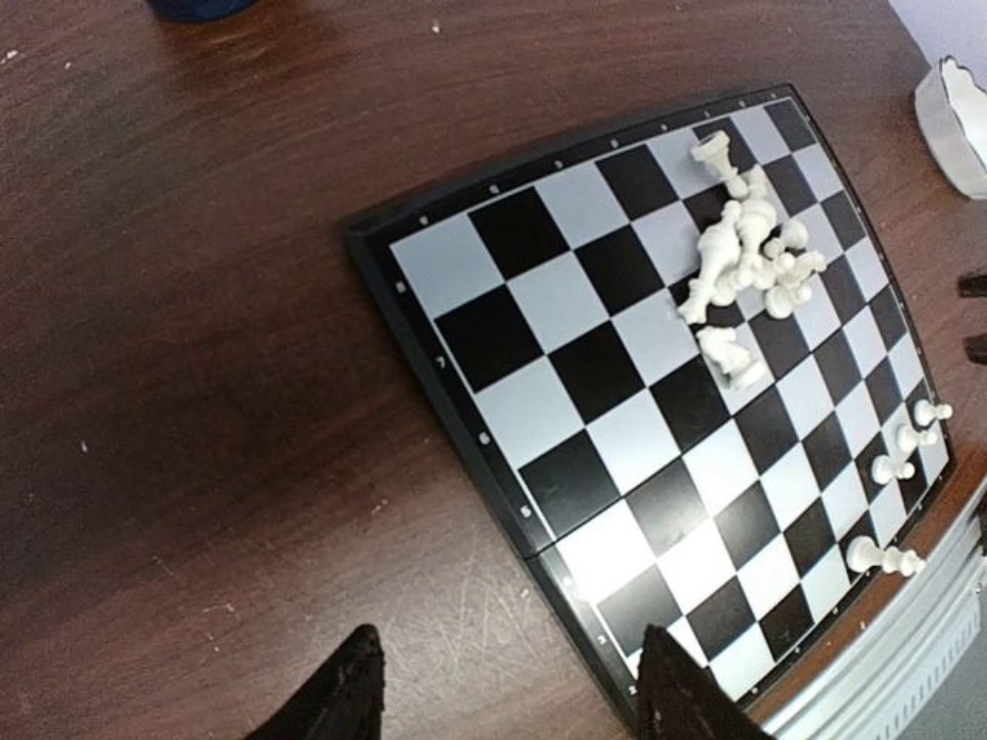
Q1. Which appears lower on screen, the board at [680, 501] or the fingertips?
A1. the fingertips

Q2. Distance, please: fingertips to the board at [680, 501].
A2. 5.2 inches

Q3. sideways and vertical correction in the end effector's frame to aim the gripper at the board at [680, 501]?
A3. right: 2.8 inches and down: 1.7 inches

